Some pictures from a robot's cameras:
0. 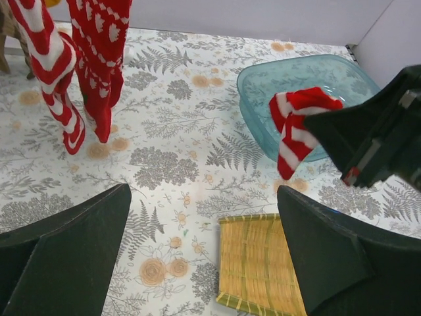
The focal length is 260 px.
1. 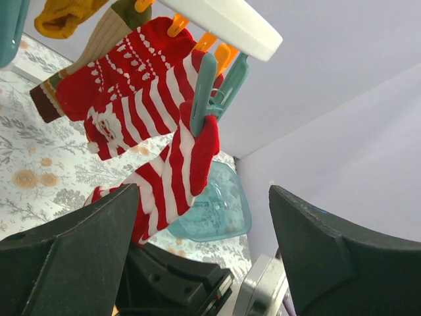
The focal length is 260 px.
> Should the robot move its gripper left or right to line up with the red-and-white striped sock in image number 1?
Left
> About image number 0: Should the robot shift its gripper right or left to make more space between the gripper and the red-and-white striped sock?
Left
